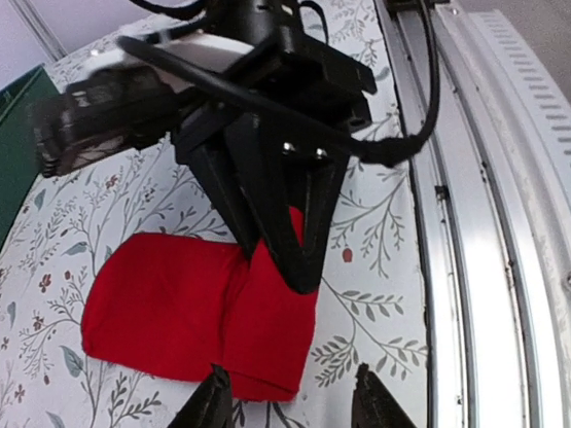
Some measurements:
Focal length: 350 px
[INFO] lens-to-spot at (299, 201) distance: 171 millimeters
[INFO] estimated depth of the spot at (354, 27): 312 millimeters
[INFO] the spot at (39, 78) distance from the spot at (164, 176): 257 millimeters
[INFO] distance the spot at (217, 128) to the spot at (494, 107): 184 millimeters
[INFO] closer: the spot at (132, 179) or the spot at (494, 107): the spot at (494, 107)
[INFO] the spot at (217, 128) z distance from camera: 147 millimeters
